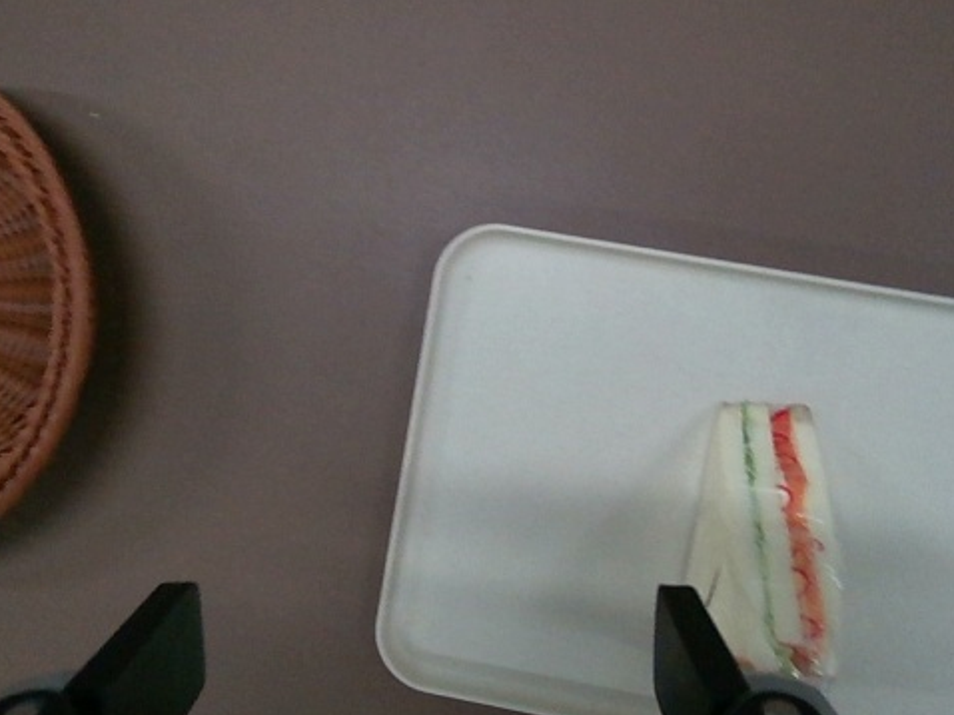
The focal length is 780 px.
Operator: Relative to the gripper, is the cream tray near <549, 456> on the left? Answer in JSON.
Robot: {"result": false}
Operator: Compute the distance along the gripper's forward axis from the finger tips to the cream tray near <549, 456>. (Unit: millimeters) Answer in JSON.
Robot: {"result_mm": 265}
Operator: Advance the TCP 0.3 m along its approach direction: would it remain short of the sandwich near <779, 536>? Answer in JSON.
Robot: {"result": false}
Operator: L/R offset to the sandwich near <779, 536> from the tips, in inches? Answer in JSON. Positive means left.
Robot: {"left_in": -5.9}
